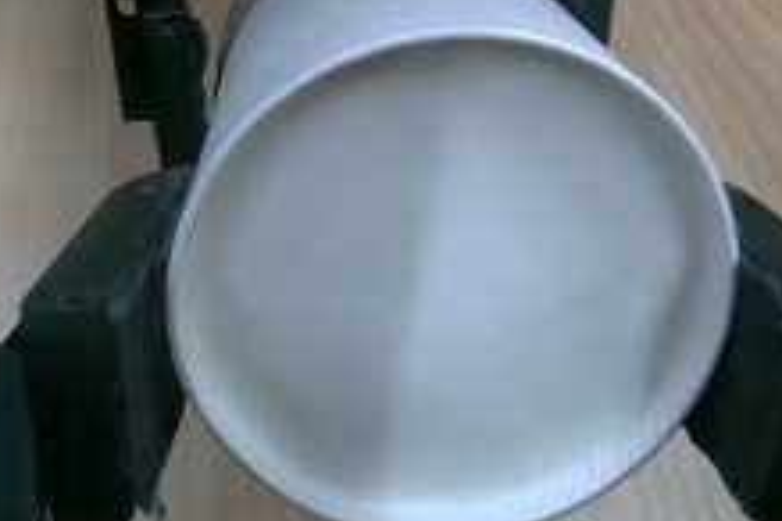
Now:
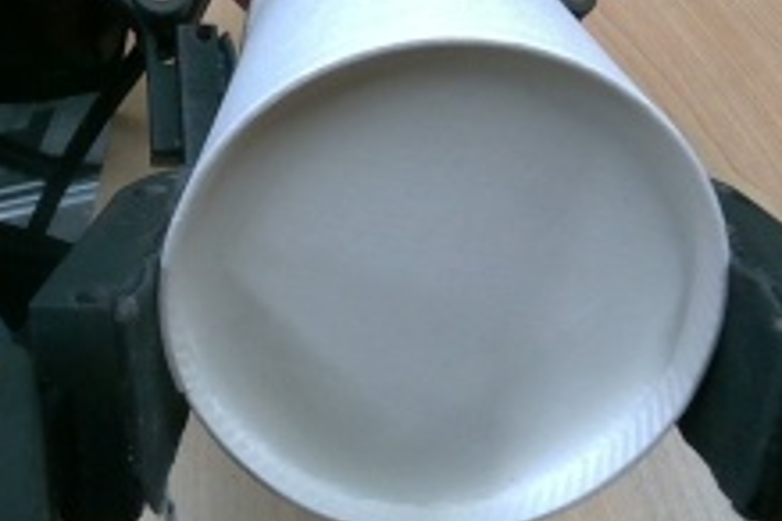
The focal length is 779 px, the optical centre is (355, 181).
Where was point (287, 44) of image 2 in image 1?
moved
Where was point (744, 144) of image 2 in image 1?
out of view
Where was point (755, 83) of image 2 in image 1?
out of view
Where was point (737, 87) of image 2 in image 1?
out of view
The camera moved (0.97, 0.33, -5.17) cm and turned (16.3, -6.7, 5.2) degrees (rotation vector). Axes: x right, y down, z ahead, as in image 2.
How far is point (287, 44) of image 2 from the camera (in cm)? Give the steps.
Match in image 1: it moved, so can't triangulate
Depth by eye ≈ 7.8 cm
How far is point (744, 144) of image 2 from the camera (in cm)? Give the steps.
Match in image 1: out of view, so can't triangulate
Depth by eye ≈ 29.3 cm
